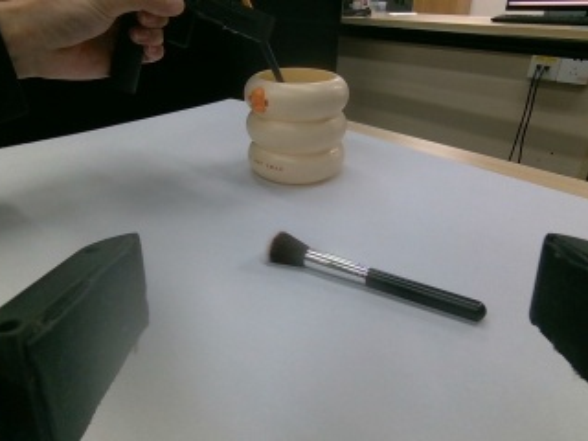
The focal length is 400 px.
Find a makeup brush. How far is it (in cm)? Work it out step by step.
Position in the image: (291, 252)
Opposite edges: (270, 244), (483, 315)
Span in pixels = √((483 − 270)² + (315 − 244)²) = 225 px
Real span ≈ 14.4 cm
Distance from the camera = focal length × real span / span in pixels = 400 × 14.4 / 225 = 25.6 cm
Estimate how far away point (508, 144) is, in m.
1.42
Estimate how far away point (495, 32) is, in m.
1.03
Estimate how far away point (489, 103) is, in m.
1.41
